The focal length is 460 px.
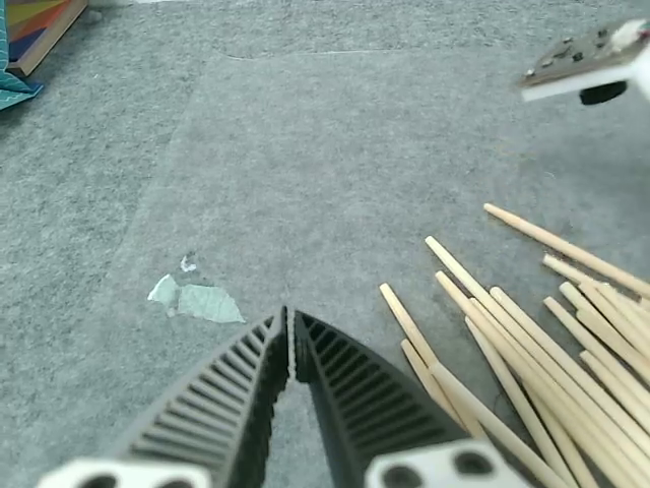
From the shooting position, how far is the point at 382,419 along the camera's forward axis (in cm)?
8.9

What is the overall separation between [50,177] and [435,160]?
0.252m

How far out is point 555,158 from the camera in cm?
25.8

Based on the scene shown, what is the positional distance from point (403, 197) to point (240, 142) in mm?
117

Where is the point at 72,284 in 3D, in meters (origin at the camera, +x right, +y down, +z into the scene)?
(-0.138, 0.022, 0.253)

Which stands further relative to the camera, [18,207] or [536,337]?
[18,207]

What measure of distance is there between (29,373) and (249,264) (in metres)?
0.118

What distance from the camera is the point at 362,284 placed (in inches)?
9.00

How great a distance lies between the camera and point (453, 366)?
7.85 inches

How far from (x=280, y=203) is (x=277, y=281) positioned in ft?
0.171

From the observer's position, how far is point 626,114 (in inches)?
10.60

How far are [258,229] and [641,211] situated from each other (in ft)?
0.650

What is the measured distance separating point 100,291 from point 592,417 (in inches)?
9.36

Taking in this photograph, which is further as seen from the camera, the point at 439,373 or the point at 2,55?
the point at 2,55

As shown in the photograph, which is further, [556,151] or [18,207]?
[18,207]

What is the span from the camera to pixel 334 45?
352mm

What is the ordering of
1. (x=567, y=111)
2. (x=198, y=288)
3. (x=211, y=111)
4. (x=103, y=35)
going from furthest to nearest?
(x=103, y=35), (x=211, y=111), (x=567, y=111), (x=198, y=288)

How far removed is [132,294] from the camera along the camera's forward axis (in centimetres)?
24.4

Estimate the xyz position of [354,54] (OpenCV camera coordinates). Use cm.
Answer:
(2.3, -14.1, 34.1)

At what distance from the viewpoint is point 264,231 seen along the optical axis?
0.841 ft

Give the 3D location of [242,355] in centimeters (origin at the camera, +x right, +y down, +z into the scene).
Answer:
(-1.9, 2.6, 10.9)

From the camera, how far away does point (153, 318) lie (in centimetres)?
23.4

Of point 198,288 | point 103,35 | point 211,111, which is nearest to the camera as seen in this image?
point 198,288
